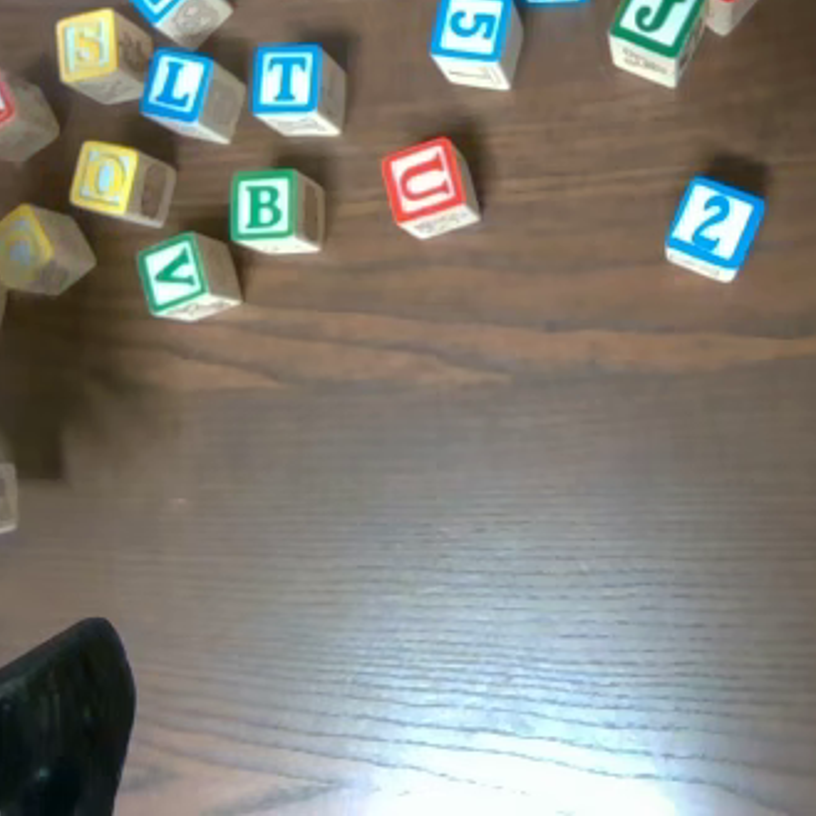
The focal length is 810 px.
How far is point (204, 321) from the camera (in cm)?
38.0
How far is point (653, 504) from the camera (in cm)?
33.6
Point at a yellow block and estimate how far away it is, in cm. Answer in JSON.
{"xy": [105, 172], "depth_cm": 36.0}
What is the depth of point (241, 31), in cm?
38.3
